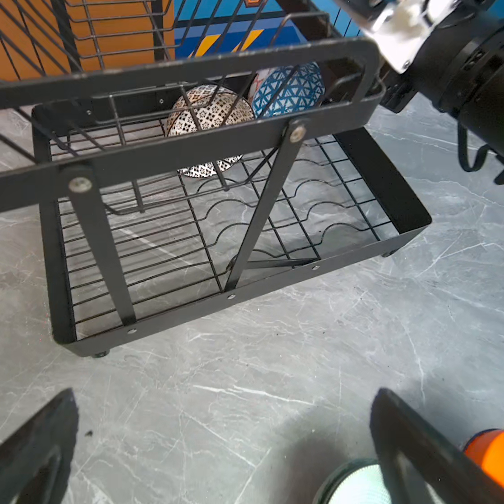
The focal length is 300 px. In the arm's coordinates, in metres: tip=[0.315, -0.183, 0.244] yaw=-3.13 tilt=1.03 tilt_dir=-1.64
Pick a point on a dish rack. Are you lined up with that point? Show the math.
Dish rack: pixel (325, 208)
Where the gripper would land if lowered straight down: (192, 427)
Gap right in the image ≈ 0.176 m
Gap up in the image ≈ 0.249 m
Image right, in the arm's axes = (cos(yaw), sin(yaw)) = (cos(-3.13), sin(-3.13)) = (-1.000, -0.012)
Image up, in the arm's axes = (-sin(yaw), cos(yaw)) = (0.012, -1.000)
Move = gap right * image right + gap up * image up = 0.176 * (-1.000, -0.012) + 0.249 * (0.012, -1.000) = (-0.173, -0.251) m
Target = tip + move = (0.315, -0.183) + (-0.173, -0.251) = (0.142, -0.434) m
Distance to move = sqrt((-0.173)^2 + (-0.251)^2) = 0.305 m
Lined up (within 0.02 m)? 0.305 >= 0.02, so no
